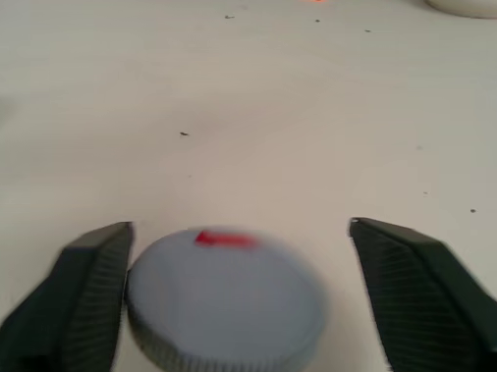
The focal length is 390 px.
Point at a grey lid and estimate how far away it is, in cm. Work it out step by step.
Pixel: (225, 306)
Endpoints: (128, 309), (325, 309)
Size in pixels = 325 − 128 = 197 px
True size ≈ 4.4 cm
Depth = focal length × true size ÷ size in pixels = 390 × 4.4 ÷ 197 = 8.7 cm
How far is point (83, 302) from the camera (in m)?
0.07
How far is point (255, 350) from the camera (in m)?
0.07
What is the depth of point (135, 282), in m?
0.09
